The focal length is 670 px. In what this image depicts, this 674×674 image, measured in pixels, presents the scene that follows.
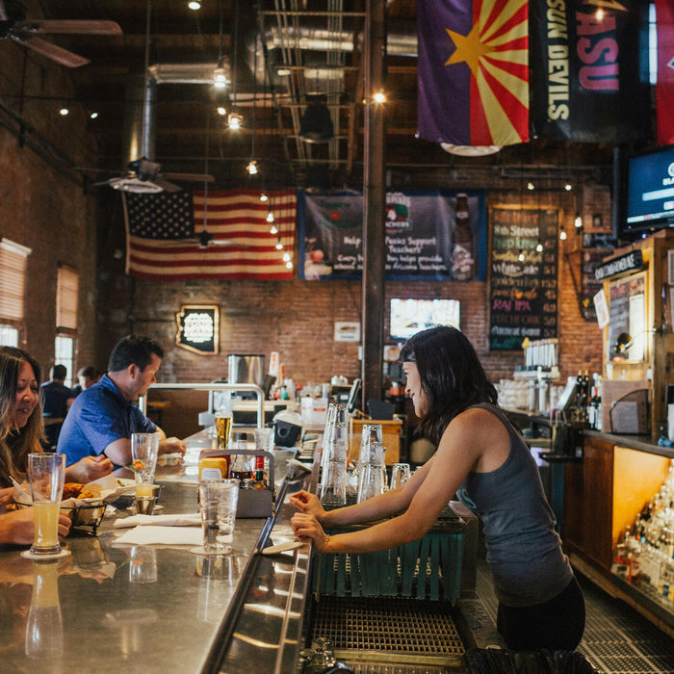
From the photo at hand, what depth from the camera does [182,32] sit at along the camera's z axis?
8312 mm

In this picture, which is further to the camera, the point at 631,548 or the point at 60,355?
the point at 60,355

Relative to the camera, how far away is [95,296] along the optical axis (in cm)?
1121

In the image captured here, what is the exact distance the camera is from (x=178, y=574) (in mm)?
1312

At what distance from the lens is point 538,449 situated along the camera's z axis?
5.73 m

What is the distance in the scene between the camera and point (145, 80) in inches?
319

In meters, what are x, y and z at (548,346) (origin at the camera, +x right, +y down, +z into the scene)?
(2.47, 0.11, 7.82)

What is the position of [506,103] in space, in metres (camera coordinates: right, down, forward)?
(1.22, -1.68, 4.81)

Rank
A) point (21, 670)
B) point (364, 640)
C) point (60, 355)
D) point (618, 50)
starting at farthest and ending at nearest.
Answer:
point (60, 355)
point (618, 50)
point (364, 640)
point (21, 670)

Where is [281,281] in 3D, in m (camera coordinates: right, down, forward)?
(-0.94, -0.94, 11.34)

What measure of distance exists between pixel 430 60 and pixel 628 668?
4008mm

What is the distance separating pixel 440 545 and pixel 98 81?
987 centimetres

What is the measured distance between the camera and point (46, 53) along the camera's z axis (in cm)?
493

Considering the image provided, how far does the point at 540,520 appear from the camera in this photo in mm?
1886

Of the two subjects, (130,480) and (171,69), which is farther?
(171,69)

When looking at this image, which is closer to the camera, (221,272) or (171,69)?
(171,69)

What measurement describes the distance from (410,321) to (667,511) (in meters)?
7.43

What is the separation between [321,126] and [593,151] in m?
5.91

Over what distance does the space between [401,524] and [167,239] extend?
31.1 feet

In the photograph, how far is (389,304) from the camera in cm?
1113

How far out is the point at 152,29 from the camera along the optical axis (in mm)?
8359

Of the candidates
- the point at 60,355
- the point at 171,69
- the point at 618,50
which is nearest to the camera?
the point at 618,50

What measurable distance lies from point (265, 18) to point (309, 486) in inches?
262
